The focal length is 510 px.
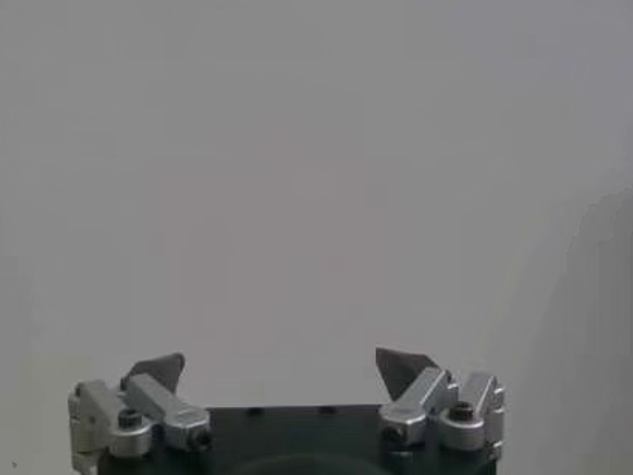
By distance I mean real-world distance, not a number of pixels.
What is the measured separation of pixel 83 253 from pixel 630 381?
1.916 ft

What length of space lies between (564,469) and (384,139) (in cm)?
38.2

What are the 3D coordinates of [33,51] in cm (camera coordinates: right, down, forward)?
(-31.4, -20.6, 53.8)

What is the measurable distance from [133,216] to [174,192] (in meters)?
0.052

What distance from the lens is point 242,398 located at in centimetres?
51.9

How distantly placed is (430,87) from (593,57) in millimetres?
172

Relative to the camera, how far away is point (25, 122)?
0.534 metres

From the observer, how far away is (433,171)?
54.1 cm

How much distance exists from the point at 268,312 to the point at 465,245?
0.214 meters

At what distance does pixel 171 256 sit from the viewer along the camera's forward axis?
20.80 inches

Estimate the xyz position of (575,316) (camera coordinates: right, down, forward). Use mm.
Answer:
(262, 81, 539)

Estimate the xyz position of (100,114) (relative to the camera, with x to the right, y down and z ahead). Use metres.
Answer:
(-0.235, -0.133, 0.535)

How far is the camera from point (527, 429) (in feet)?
1.738

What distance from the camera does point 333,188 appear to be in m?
0.535

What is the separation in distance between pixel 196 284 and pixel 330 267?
142mm

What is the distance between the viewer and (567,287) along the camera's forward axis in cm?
54.1

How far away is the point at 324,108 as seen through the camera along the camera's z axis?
1.771 ft

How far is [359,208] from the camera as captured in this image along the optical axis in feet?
1.755
